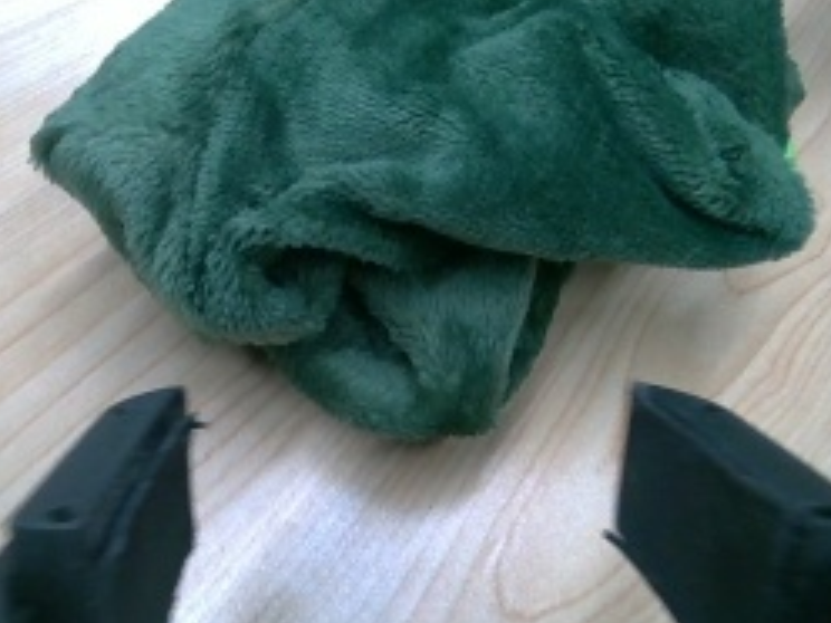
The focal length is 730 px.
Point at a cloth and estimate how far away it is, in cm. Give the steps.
Position in the image: (353, 162)
Endpoints: (95, 216), (809, 216)
Size in pixels = 809 - 95 = 714 px
Actual size ≈ 13.0 cm
Distance from the camera = focal length · actual size / size in pixels = 730 · 13.0 / 714 = 13.3 cm
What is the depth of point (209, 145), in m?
0.132
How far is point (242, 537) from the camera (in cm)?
14.7
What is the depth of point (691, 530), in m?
0.083
